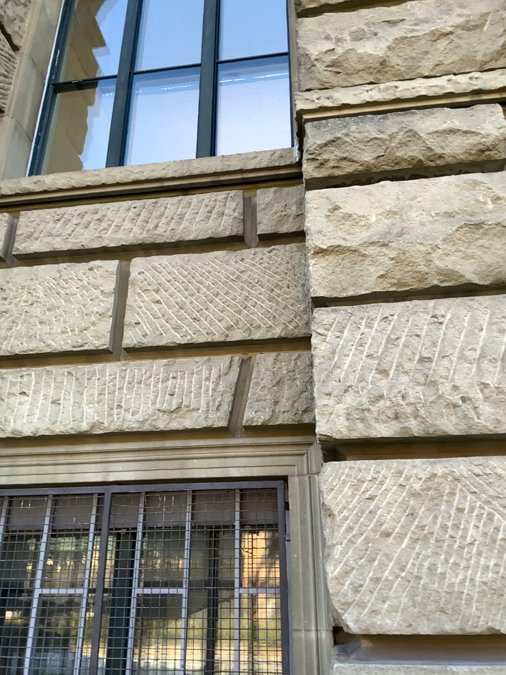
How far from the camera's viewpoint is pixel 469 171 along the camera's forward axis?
203 cm

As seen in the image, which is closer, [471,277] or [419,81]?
[471,277]

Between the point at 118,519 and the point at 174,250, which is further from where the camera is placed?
the point at 174,250

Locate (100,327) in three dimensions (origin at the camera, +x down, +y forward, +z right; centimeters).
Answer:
(-1, 239, -65)

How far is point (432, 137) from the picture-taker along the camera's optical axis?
6.74 ft

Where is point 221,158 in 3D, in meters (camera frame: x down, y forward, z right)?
(-0.82, 2.67, -0.15)

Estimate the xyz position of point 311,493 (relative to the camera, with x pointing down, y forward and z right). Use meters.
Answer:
(0.58, 2.00, 0.21)

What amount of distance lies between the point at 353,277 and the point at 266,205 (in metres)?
0.76

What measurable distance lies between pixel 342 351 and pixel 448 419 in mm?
372

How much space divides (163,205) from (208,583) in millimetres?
1635

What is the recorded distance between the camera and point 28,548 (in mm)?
2248

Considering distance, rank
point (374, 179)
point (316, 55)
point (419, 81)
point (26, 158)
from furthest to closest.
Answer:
1. point (26, 158)
2. point (316, 55)
3. point (419, 81)
4. point (374, 179)

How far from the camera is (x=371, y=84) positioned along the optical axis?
2.31 m

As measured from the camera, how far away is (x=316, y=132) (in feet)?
7.20

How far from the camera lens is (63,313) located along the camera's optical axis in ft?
8.00

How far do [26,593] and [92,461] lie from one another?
51cm

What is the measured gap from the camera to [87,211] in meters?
2.65

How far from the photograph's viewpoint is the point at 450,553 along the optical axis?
147 cm

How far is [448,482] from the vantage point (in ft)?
5.05

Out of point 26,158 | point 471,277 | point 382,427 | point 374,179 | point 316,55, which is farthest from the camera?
point 26,158

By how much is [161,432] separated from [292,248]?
0.95m

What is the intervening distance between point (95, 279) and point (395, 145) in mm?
1383

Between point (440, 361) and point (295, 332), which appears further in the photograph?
point (295, 332)
